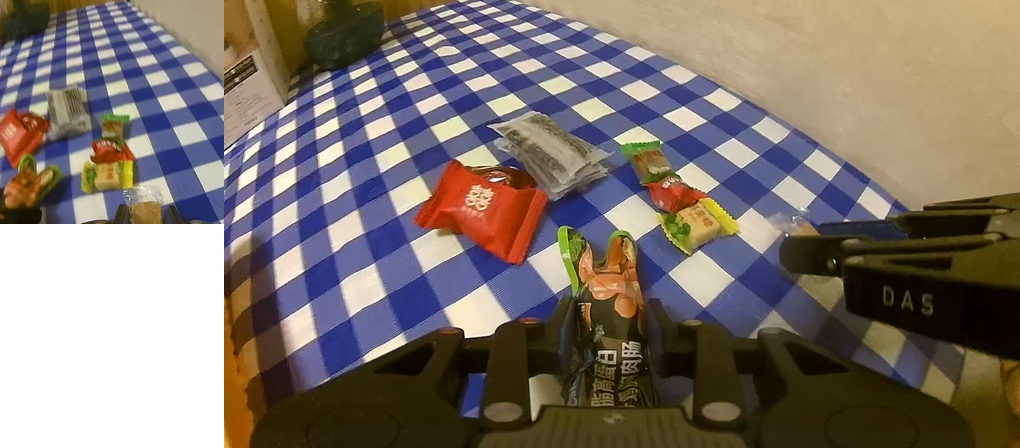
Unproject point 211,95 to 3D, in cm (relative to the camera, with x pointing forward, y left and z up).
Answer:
(28.4, -11.7, 2.2)

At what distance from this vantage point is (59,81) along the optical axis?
0.376 meters

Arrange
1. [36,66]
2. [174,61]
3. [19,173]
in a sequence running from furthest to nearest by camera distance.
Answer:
[36,66], [174,61], [19,173]

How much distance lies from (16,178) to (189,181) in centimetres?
14.7

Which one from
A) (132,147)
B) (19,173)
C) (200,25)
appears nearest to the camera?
(19,173)

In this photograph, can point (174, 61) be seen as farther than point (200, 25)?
Yes

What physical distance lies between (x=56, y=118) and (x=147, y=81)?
0.425 feet

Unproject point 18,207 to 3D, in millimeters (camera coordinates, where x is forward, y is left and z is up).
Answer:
(171, 72, -68)

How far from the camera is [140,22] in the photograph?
0.511 m

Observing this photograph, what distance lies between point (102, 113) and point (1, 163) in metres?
0.132

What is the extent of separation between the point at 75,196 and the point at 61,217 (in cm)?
2.3

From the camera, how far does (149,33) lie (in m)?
0.454

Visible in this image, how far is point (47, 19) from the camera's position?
583 millimetres

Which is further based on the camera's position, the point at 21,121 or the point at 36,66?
the point at 36,66

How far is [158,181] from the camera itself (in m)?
0.206

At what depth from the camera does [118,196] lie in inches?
7.97

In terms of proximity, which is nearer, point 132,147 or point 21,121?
point 132,147

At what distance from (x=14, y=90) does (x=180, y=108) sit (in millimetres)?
262

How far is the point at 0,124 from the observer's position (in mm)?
277

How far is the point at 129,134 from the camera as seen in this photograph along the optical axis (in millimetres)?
259

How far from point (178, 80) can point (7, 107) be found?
0.245 meters

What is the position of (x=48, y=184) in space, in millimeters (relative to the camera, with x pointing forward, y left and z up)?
(211, 57, -62)

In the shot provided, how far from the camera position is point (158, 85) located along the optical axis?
317mm
